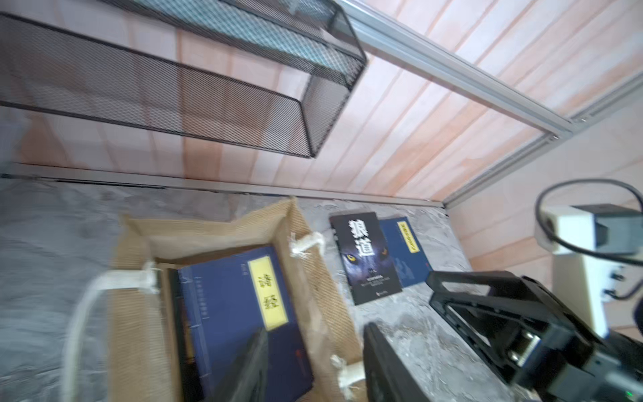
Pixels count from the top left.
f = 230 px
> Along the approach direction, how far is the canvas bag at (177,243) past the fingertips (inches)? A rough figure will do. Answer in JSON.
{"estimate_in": 6}
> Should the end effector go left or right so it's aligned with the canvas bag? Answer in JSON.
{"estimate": "left"}
